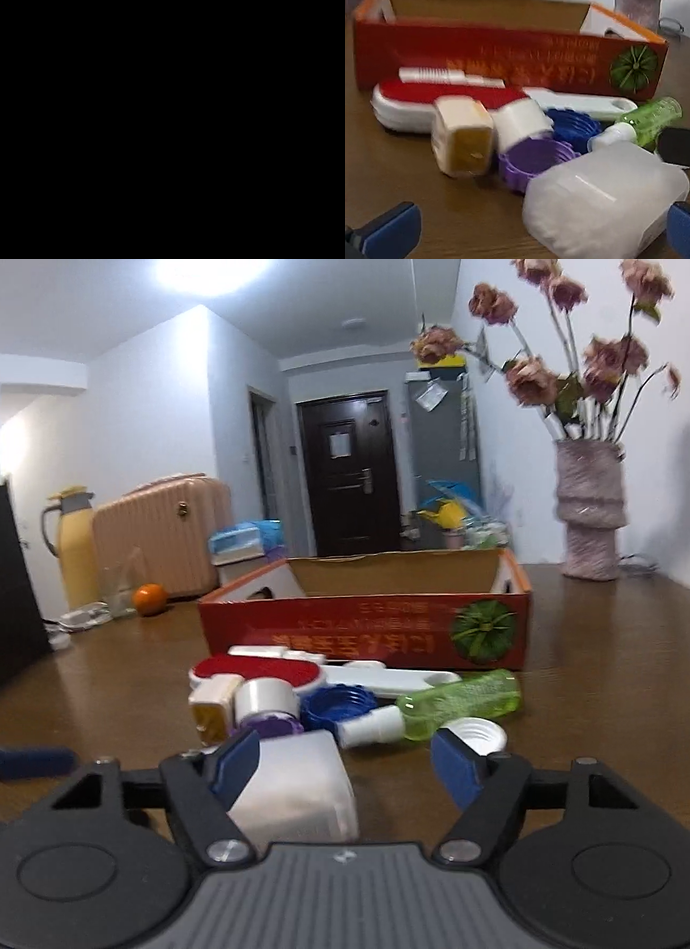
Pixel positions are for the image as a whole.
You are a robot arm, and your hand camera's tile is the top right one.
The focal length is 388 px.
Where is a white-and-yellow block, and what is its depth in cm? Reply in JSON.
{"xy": [464, 143], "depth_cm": 24.5}
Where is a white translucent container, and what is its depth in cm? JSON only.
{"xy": [604, 210], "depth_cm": 18.4}
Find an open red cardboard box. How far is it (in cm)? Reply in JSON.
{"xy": [506, 60], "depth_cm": 37.3}
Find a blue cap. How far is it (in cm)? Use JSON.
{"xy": [573, 125], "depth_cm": 31.6}
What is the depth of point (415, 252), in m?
0.19
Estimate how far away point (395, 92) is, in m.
0.29
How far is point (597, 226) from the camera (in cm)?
18.3
